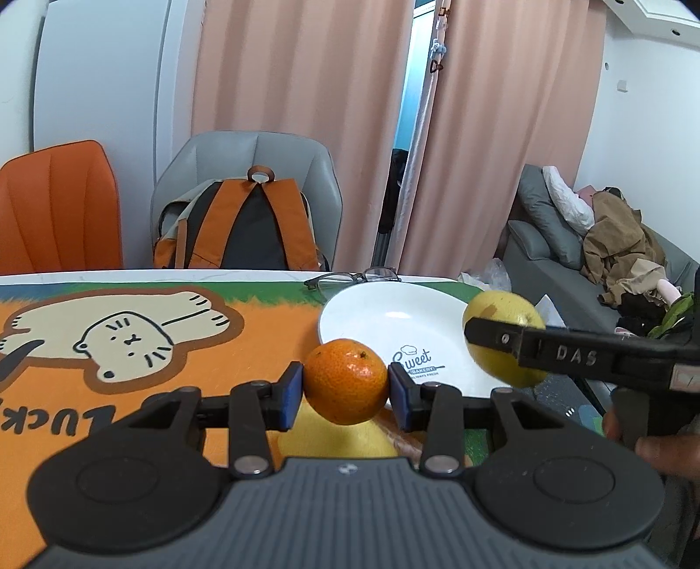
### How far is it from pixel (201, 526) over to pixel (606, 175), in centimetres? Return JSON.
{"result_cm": 269.1}

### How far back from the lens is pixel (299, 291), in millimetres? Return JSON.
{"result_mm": 424}

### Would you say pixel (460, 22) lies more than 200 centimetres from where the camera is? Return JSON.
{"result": false}

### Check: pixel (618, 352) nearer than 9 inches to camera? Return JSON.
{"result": true}

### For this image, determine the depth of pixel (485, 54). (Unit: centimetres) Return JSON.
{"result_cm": 123.1}

